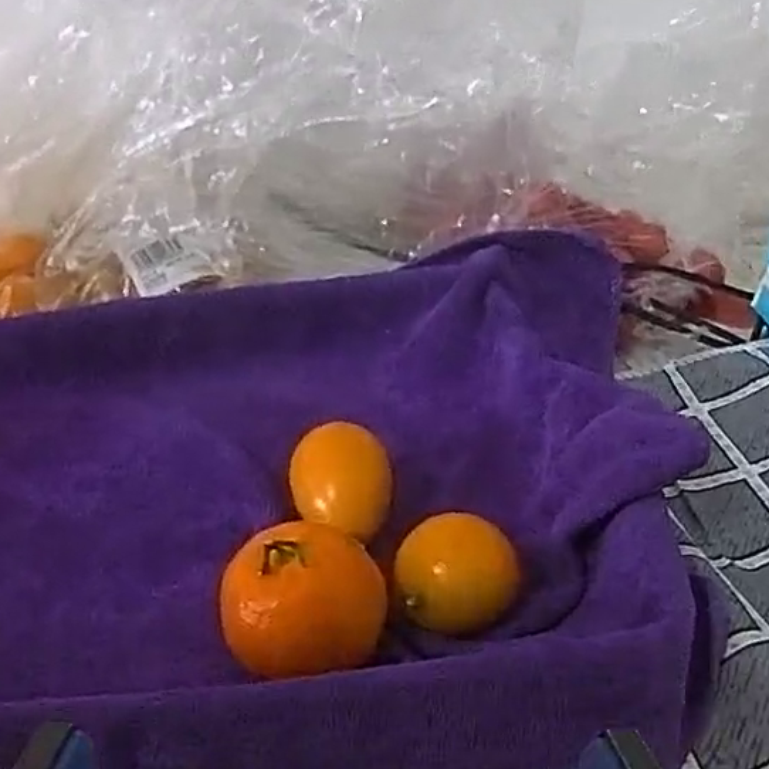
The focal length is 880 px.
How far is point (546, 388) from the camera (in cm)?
28.6
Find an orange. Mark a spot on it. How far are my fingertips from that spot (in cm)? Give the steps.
Where the fingertips would meet: pixel (344, 757), depth ≈ 12.9 cm
Orange: pixel (302, 589), depth ≈ 21.4 cm
Forward = object depth − fingertip depth = 21.4 − 12.9 = 8.5 cm
Right of the fingertips ≈ -0.9 cm
Down from the fingertips ≈ -1.9 cm
Distance = √(forward² + right² + down²) = √(8.5² + (-0.9)² + (-1.9)²) = 8.8 cm
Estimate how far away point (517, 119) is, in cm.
32.8
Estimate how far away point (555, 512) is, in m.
0.247
